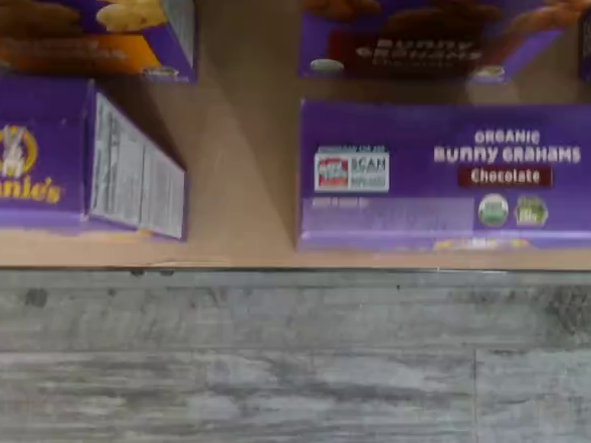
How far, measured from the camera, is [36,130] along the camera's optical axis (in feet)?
0.655

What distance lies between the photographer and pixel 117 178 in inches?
9.13

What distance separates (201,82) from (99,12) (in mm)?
113

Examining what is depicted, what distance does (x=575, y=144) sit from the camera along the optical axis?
199 mm

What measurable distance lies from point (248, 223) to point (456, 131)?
8.60 inches

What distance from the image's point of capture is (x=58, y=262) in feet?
1.304

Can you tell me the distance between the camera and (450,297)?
0.466 meters

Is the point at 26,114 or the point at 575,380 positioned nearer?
the point at 26,114

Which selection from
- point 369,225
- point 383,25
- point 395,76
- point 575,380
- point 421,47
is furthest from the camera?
point 575,380

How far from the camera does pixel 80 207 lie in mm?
200

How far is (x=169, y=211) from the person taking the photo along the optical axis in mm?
338

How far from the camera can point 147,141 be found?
0.920 feet

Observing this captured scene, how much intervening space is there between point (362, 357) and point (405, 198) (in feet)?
0.939

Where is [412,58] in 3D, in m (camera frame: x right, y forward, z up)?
(0.069, 0.358, 0.095)

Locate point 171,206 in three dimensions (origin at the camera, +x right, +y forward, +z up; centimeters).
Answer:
(-7.0, 34.1, 0.8)

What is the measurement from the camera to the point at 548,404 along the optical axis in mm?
460

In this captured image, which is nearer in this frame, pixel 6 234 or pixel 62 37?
pixel 62 37

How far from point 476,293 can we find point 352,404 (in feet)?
0.419

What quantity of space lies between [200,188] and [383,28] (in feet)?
0.514

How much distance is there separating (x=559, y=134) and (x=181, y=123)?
0.261 metres

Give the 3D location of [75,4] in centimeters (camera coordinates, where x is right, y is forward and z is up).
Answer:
(-10.2, 28.5, 10.0)

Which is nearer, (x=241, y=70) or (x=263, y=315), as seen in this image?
(x=241, y=70)

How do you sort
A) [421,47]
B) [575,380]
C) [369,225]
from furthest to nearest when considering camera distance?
[575,380]
[421,47]
[369,225]
